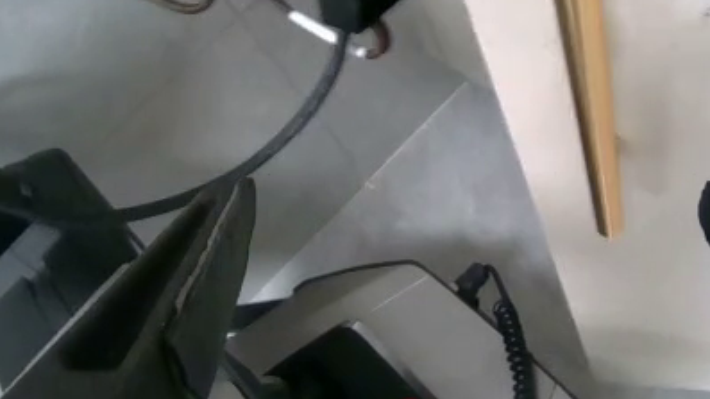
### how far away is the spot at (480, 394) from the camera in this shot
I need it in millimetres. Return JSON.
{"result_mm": 747}

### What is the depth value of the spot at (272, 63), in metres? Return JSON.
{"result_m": 0.789}

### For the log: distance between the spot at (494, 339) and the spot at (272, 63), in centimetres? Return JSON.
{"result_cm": 46.7}

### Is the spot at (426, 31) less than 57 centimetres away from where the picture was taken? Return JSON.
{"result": false}

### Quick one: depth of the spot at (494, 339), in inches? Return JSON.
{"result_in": 30.1}

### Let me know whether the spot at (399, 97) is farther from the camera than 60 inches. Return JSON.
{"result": false}

